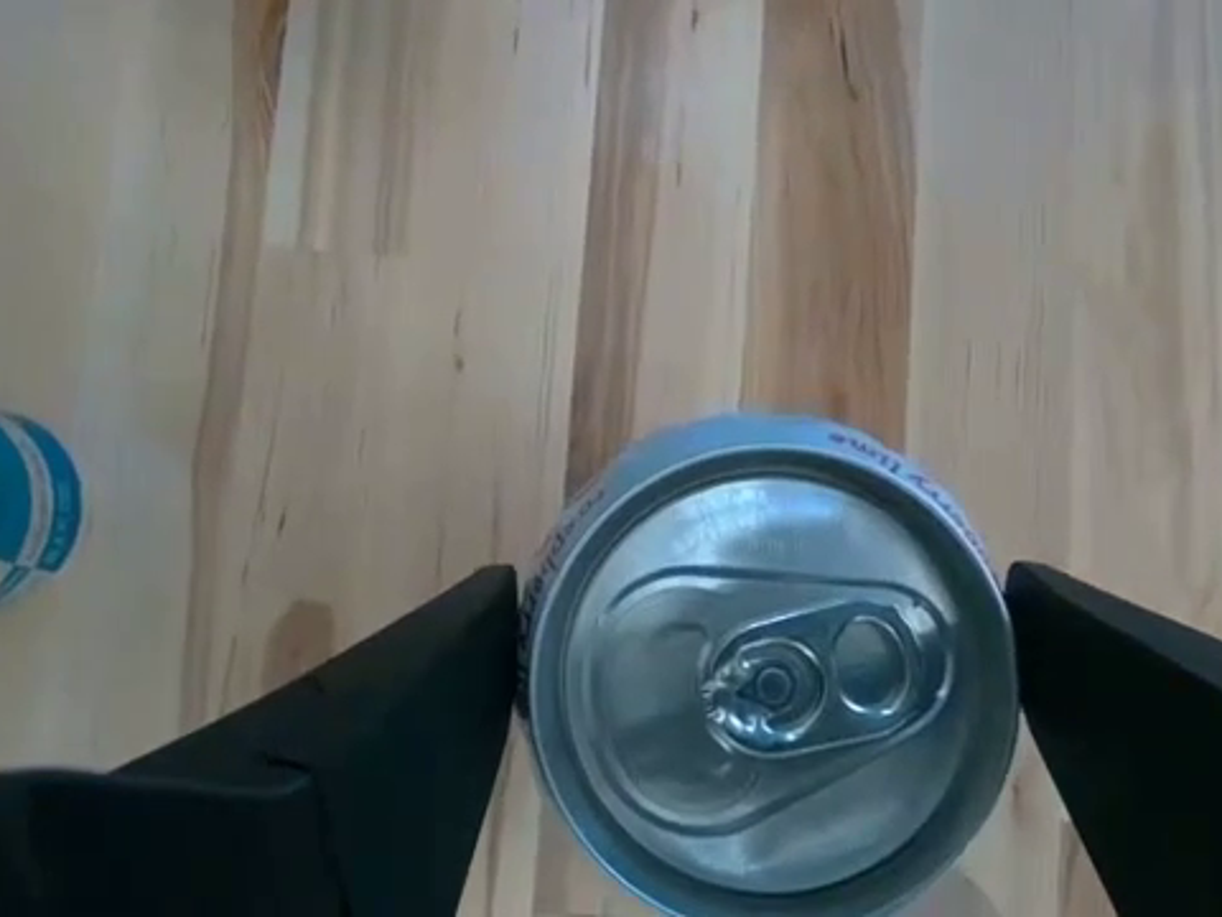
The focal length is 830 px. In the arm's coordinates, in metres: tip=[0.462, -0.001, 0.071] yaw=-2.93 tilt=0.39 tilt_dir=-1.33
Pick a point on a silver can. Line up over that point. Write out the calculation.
Silver can: pixel (765, 668)
Where the gripper would land: (775, 601)
Error right in the picture ≈ -0.002 m
Error up in the picture ≈ -0.006 m
Picture right, in the arm's axes = (cos(yaw), sin(yaw)) = (cos(-2.93), sin(-2.93)) = (-0.978, -0.210)
Picture up, in the arm's axes = (-sin(yaw), cos(yaw)) = (0.210, -0.978)
Move = error right × picture right + error up × picture up = -0.002 × (-0.978, -0.210) + (-0.006) × (0.210, -0.978) = (0.001, 0.006) m
Target = tip + move = (0.462, -0.001) + (0.001, 0.006) = (0.463, 0.005) m
Length of the move = √(0.001² + 0.006²) = 0.006 m
Lined up before the move (within 0.02 m)? 0.006 < 0.02, so yes
